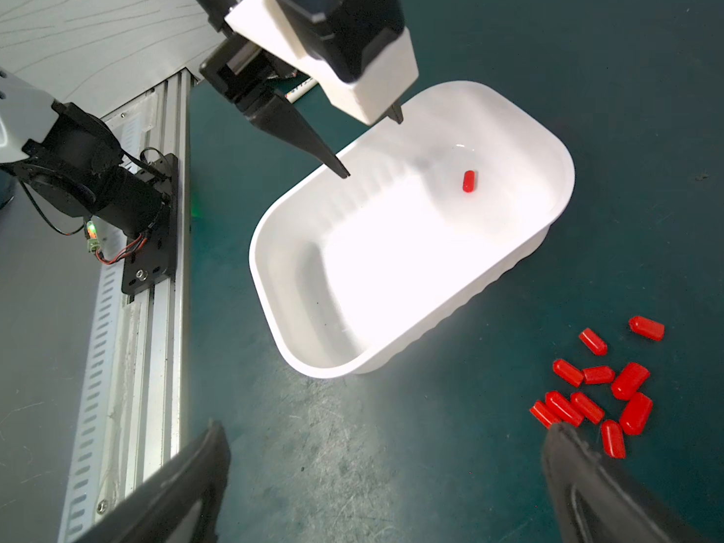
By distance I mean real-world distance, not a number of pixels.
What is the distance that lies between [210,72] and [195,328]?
0.264m

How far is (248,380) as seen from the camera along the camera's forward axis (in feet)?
1.061

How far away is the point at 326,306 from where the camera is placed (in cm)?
32.6

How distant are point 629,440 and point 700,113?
0.274m

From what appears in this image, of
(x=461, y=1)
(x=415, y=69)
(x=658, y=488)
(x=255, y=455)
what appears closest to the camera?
(x=415, y=69)

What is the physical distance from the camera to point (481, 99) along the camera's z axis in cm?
30.5

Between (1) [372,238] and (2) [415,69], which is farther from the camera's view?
(1) [372,238]

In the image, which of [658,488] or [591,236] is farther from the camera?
[591,236]

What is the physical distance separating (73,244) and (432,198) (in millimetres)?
532

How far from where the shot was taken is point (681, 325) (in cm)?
22.3

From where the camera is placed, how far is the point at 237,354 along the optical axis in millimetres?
341

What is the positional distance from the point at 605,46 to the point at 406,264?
0.314 metres

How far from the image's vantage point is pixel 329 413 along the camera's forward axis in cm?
28.4

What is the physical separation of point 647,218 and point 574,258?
0.214 ft

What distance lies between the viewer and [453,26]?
0.433m

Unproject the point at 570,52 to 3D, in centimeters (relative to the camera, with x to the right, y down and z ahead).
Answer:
(23.4, -22.8, 35.0)

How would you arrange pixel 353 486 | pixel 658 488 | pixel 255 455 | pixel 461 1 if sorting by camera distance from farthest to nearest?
pixel 461 1 → pixel 255 455 → pixel 353 486 → pixel 658 488

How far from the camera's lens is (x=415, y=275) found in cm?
30.4

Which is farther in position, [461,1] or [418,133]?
[461,1]

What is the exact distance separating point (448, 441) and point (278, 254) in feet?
0.697

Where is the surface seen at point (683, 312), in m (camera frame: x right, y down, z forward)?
(0.230, 0.028, 0.225)

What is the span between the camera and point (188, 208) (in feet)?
1.507

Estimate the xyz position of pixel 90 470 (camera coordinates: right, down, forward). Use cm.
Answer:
(-26.3, 18.0, 34.3)
